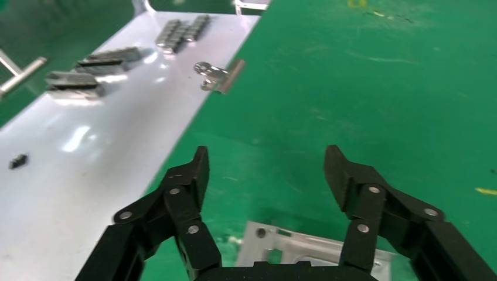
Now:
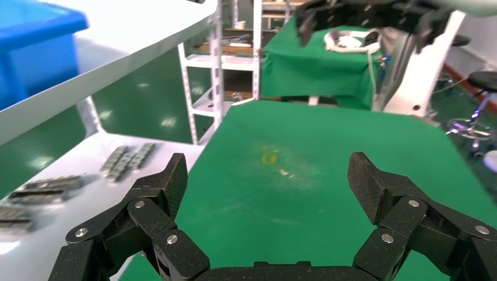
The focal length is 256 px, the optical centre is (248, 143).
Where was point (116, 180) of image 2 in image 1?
[173, 51]
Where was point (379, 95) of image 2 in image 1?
out of view
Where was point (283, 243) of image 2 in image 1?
[388, 80]
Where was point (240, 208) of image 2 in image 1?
[327, 49]
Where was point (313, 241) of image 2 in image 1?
[430, 78]
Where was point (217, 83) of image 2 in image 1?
out of view
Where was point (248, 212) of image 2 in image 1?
[338, 52]
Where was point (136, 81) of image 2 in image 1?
out of view
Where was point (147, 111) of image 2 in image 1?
hidden
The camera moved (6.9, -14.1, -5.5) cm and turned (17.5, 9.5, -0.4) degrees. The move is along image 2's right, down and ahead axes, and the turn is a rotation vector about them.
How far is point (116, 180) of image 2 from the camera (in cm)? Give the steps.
Match in image 1: (173, 51)
Lens distortion: small
With the camera's turn undone = (173, 51) rotated by (-17.5, -9.5, 0.4) degrees = (131, 129)
Shift in y = 129 − 180 = -51 px
Pixels from centre = 129 − 143 = -14 px
Depth = (focal length × move down − pixels from centre × move ahead) / shift = (256 × (-14.1) − (-14) × (-5.5)) / (-51) = (-3609.6 − 77) / (-51) = -3686.6 / (-51) = 72.3 cm
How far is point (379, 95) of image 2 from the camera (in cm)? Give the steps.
Match in image 1: out of view, so can't triangulate
Estimated depth ≈ 230.8 cm
